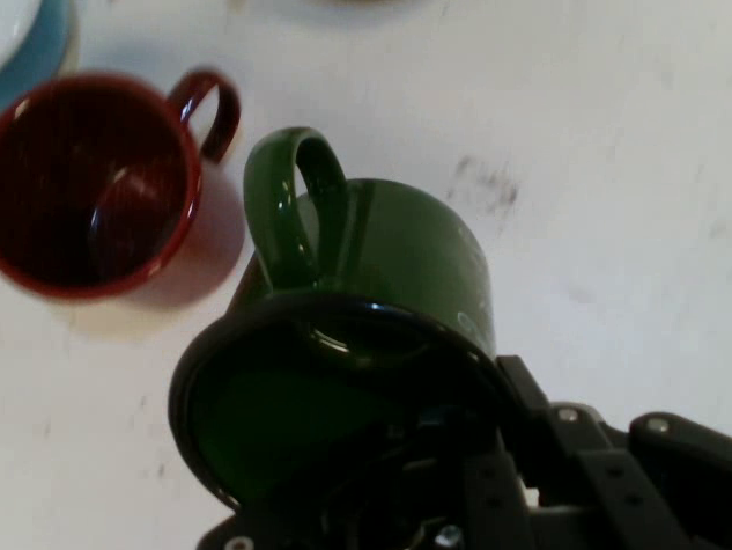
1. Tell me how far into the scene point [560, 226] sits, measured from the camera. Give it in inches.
~13.8 inches
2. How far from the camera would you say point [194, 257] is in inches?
~12.9 inches
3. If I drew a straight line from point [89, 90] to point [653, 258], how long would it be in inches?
~10.7 inches
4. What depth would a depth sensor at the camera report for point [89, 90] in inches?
~11.9 inches
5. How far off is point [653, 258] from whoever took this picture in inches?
~13.5 inches
